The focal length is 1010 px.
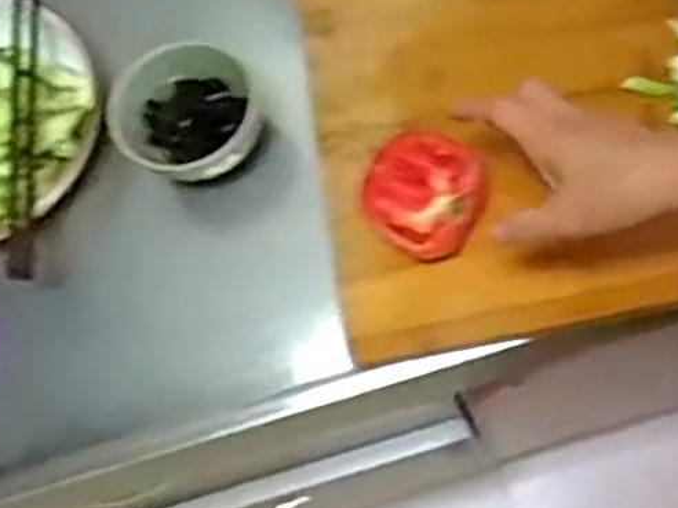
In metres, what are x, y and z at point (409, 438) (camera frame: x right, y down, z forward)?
(0.065, 0.166, 0.919)

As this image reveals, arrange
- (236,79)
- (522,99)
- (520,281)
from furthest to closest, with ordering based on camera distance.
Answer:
1. (236,79)
2. (520,281)
3. (522,99)

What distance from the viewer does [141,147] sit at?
717mm

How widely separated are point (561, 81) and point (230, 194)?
25.4cm

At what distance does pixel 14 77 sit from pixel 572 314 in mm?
424

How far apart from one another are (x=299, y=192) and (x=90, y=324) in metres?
0.17

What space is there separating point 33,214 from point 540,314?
34.9 cm

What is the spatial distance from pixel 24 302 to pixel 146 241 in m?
0.09

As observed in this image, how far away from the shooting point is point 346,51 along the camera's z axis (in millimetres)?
734

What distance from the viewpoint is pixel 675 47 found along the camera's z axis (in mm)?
679

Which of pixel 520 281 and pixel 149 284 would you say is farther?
pixel 149 284

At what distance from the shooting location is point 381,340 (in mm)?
660

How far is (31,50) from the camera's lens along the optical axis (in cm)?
79.4

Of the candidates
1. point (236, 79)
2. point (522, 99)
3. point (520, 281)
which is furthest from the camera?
point (236, 79)

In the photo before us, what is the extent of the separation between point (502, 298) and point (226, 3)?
48.5cm

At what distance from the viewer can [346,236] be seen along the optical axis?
0.69m

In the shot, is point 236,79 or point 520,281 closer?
point 520,281

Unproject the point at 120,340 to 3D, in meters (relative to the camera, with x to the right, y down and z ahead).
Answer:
(-0.147, 0.060, 0.747)

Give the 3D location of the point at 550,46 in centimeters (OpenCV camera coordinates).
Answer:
(14.9, -14.8, 70.3)

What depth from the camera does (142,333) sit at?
2.465ft

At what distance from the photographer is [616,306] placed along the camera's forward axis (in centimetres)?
63.2

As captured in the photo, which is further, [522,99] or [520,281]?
[520,281]

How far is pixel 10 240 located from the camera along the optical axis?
0.73 meters
